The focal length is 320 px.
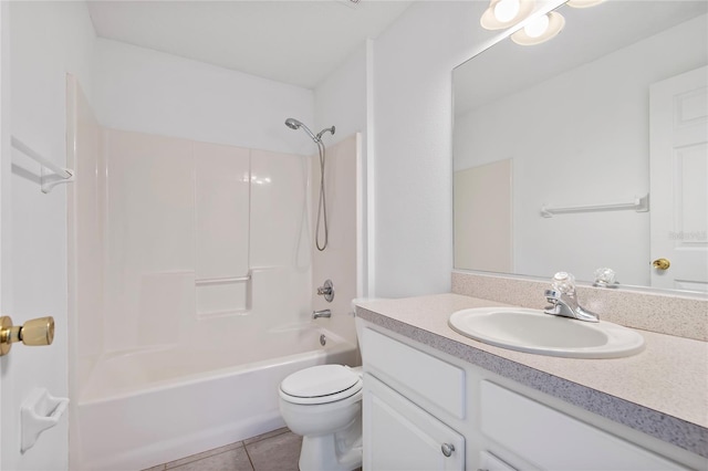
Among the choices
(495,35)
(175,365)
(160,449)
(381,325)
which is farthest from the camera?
(175,365)

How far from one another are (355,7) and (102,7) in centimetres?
140

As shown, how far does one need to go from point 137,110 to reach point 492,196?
231 centimetres

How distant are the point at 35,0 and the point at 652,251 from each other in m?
2.08

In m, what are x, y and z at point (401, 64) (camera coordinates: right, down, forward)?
(0.27, -0.98, 1.82)

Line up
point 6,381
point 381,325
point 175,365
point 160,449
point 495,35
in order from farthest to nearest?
point 175,365 → point 160,449 → point 495,35 → point 381,325 → point 6,381

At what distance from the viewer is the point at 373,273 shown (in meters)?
2.05

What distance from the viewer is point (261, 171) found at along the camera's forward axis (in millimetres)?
2547

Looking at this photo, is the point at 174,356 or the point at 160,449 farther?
the point at 174,356

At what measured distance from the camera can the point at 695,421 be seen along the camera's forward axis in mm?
423

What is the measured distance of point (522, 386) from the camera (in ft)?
2.11

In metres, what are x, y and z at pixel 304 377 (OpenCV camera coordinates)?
(-0.24, 0.69, 1.53)

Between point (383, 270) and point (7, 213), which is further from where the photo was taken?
point (383, 270)

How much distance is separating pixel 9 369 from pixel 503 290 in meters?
1.35

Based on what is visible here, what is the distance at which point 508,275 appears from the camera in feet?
4.19

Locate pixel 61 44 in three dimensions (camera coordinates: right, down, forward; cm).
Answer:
(-122, -80, 132)

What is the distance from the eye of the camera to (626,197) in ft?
3.13

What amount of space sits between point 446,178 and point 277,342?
1798mm

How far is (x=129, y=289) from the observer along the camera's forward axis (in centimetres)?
209

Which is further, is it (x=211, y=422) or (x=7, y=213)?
(x=211, y=422)

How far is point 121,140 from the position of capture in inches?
81.5

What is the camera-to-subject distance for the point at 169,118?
2252 mm

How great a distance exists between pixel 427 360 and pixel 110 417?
1.55 meters
